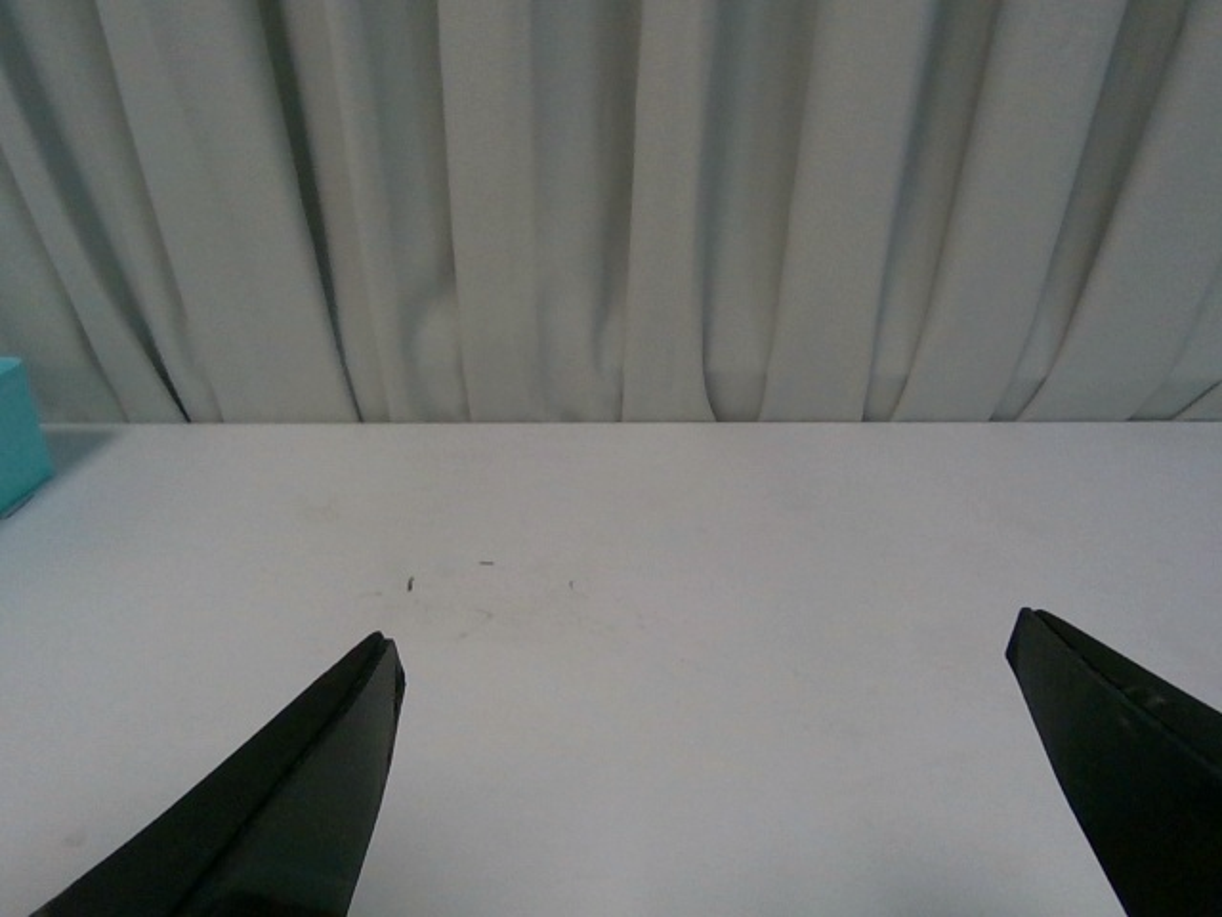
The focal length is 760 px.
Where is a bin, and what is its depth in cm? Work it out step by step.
Location: (16, 430)
Endpoints: (26, 367), (26, 499)
Size in pixels = 499 - 367 = 132 px
Actual size ≈ 10.4 cm
Depth = focal length × actual size / size in pixels = 760 × 10.4 / 132 = 59.9 cm
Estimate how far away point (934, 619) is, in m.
0.490
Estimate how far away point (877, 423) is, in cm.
71.4
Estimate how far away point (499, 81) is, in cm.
50.8
